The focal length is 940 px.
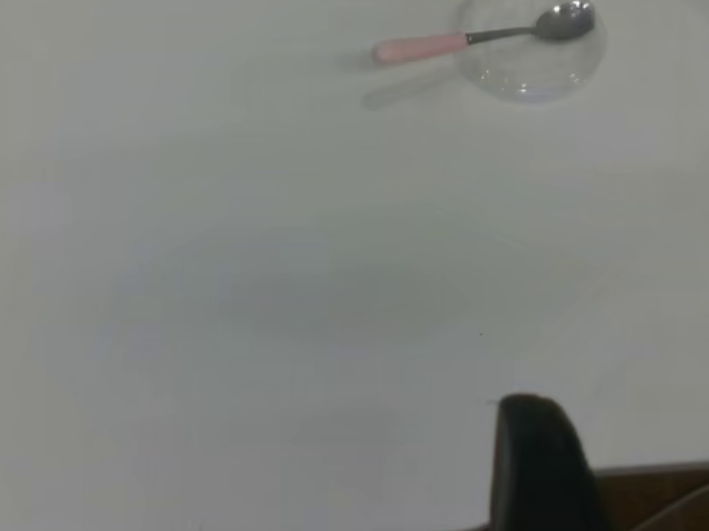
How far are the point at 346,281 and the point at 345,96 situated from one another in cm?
11.9

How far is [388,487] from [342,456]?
27 mm

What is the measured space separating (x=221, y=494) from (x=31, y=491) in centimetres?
9.2

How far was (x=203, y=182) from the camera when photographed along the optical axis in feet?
1.738

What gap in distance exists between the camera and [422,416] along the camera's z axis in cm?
47.6

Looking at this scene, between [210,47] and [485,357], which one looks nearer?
[485,357]

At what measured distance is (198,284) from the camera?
0.504m

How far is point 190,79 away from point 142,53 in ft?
0.117

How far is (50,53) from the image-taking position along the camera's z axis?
0.566 m

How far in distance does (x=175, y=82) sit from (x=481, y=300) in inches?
8.73

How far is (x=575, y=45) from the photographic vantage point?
56.6 cm

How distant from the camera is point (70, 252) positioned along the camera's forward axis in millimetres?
512

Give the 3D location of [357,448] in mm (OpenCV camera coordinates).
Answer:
(1, 91, 470)

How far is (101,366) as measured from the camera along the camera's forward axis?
1.595ft

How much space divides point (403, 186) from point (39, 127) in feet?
0.699

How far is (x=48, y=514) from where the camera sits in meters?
0.456

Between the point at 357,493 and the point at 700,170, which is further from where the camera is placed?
the point at 700,170

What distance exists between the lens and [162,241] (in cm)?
51.5

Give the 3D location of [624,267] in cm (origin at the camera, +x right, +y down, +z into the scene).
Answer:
(14.4, 0.1, 50.8)

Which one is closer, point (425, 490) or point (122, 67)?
point (425, 490)

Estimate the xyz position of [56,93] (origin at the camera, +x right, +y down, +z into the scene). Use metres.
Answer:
(-0.175, -0.101, 0.554)
